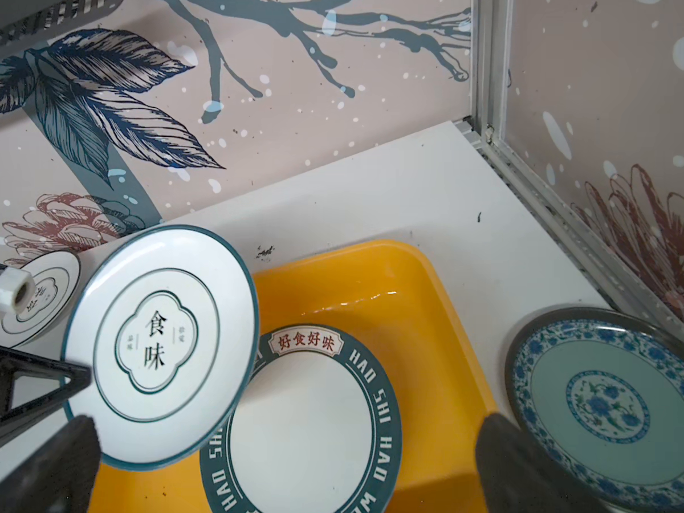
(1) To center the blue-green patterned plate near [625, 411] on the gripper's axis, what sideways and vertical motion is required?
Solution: 272 mm right, 183 mm down.
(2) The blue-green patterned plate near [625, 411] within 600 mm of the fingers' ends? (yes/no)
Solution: Yes.
